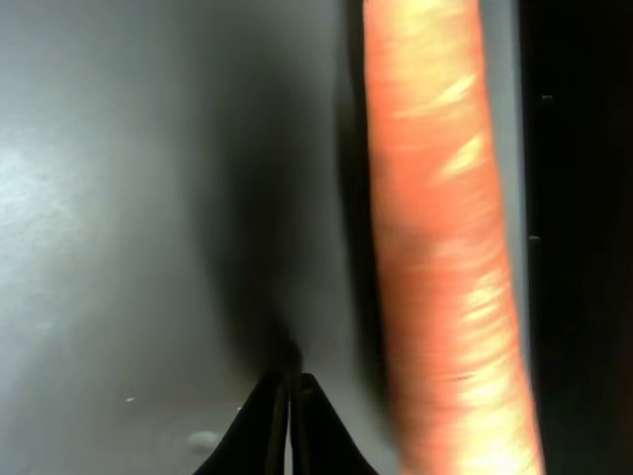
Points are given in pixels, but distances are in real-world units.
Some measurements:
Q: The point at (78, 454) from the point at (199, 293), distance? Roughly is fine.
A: ~2 in
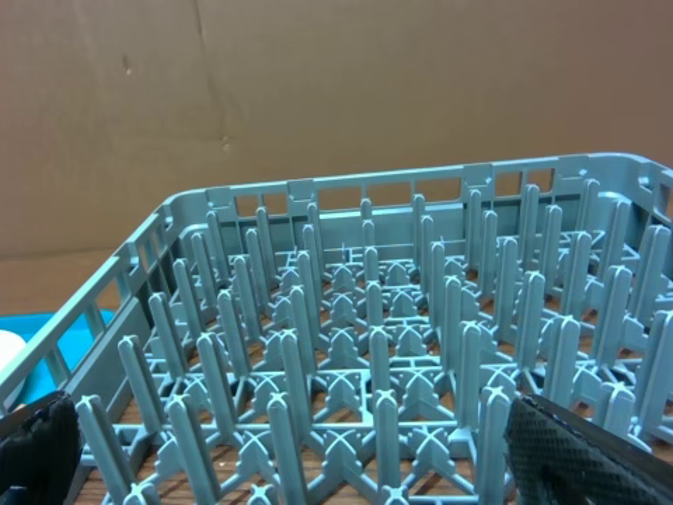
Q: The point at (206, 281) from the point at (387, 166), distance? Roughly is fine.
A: ~11 in
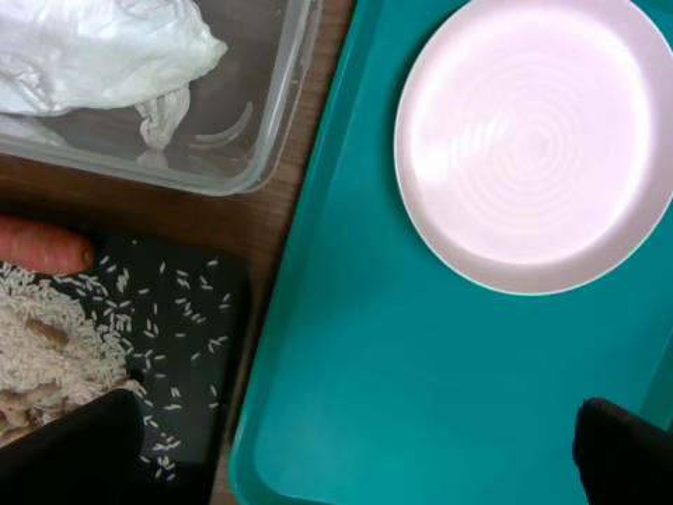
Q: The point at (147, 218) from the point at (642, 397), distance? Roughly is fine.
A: ~15 in
